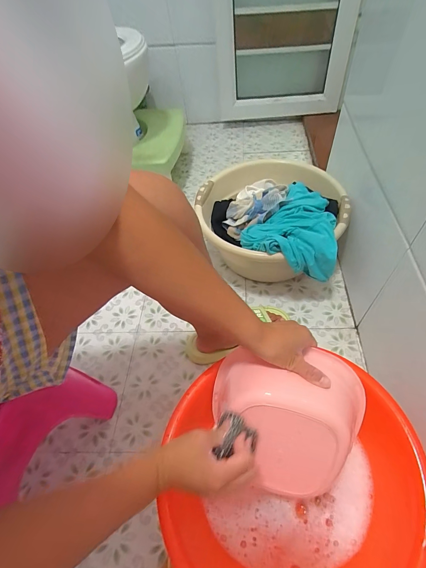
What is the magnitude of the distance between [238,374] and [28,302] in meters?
0.276

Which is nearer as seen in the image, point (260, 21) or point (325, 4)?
point (325, 4)

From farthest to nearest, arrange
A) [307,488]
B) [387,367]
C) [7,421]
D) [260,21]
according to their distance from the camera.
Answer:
[260,21] > [387,367] > [7,421] > [307,488]

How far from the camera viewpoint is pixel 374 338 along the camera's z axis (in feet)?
2.348

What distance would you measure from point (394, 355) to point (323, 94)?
3.772ft

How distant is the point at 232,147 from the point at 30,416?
1.289m

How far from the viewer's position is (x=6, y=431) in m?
0.446

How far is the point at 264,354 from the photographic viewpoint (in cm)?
34.6

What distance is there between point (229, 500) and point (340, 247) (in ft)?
2.518

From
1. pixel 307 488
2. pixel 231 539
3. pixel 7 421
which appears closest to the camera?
pixel 307 488

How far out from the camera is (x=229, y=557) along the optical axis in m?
0.365

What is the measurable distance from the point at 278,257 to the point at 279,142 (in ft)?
2.925

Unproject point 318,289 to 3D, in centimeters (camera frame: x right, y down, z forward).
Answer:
(31.8, 2.1, 80.4)

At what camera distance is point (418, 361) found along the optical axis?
0.636 meters

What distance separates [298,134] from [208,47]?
52.4 cm

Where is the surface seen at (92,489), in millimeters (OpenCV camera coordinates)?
(-114, 200, 264)

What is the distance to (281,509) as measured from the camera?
0.405 metres

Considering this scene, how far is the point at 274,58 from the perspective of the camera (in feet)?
3.979

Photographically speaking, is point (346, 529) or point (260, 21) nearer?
point (346, 529)

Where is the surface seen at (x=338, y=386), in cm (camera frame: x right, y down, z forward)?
(17.2, 14.1, 35.5)

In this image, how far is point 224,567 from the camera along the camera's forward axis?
338 mm

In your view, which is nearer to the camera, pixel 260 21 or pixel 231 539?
pixel 231 539

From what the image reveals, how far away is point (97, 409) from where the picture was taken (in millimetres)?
608
